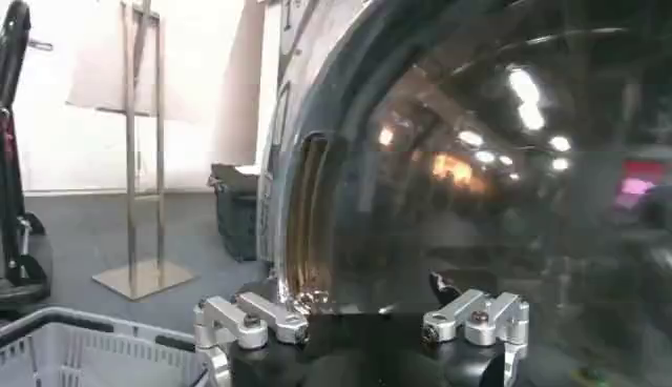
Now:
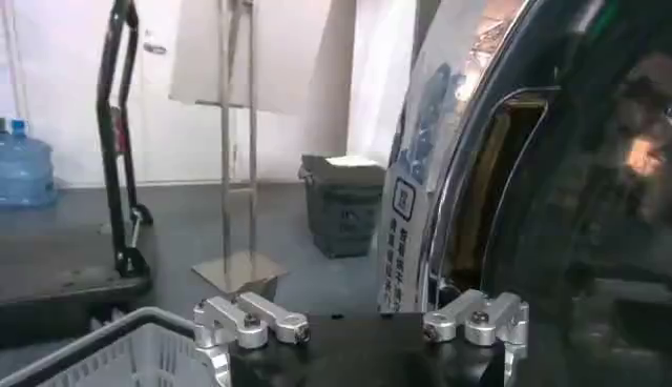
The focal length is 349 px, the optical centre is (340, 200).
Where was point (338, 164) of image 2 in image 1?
[246, 173]
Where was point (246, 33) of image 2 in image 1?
[152, 44]
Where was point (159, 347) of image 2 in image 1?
[63, 344]
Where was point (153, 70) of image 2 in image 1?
[39, 68]
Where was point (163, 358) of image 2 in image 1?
[68, 354]
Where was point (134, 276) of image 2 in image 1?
[29, 283]
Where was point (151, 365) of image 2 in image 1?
[53, 362]
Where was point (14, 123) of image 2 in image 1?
out of view
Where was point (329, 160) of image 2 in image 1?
[238, 169]
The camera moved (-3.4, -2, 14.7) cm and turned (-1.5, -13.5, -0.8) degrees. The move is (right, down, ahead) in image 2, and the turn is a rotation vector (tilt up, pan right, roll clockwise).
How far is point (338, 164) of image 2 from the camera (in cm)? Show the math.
Match in image 1: (246, 173)
Lens distortion: small
Without the rotation = (246, 173) rotated by (1.5, 13.5, 0.8) degrees = (331, 164)
Shift in x = 331 - 338 = -7 px, too small to triangulate
Depth by eye ≈ 155.9 cm
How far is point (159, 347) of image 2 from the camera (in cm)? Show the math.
Match in image 1: (63, 344)
Lens distortion: small
Without the rotation = (63, 344) rotated by (1.5, 13.5, 0.8) degrees = (178, 312)
Shift in y = 312 - 347 = -35 px
Pixels from centre = 312 - 200 = 112 px
Depth = (focal length * move down - pixels from centre * move ahead) / shift = (349 * (-2) - 112 * 14.7) / (-35) = (-698 - 1646.4) / (-35) = -2344.4 / (-35) = 67.0 cm
